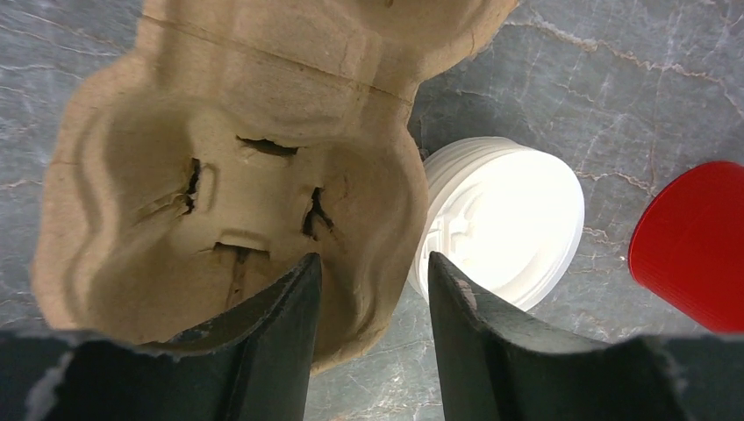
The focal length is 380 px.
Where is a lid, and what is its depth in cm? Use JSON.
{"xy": [685, 262], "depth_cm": 23.3}
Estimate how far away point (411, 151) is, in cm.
11.4
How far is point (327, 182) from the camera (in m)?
0.152
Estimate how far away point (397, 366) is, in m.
0.261
